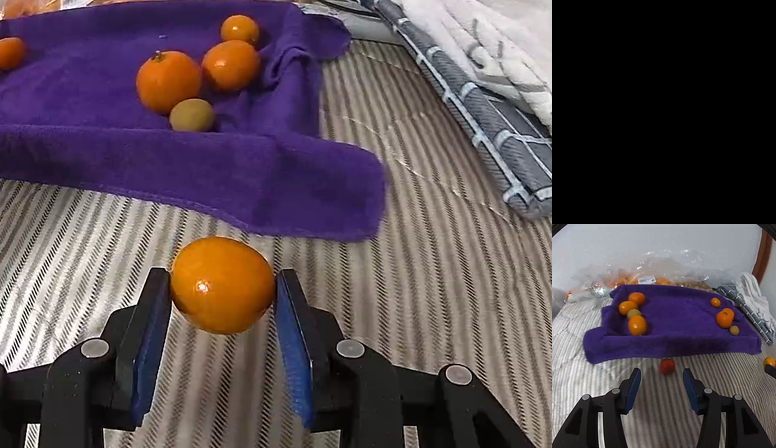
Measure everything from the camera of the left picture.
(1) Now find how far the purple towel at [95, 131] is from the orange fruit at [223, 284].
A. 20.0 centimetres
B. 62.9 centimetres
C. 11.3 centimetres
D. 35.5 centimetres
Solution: C
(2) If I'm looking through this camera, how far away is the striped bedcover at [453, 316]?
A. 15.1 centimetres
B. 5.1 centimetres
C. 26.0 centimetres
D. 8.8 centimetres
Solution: A
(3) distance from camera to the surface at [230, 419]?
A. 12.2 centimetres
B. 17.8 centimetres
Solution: A
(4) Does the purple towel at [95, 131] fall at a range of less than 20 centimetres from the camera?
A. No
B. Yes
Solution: B
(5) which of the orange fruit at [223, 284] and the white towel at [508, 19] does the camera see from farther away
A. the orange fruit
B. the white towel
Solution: B
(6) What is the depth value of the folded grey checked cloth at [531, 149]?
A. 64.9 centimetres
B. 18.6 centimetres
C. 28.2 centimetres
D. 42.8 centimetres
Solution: B
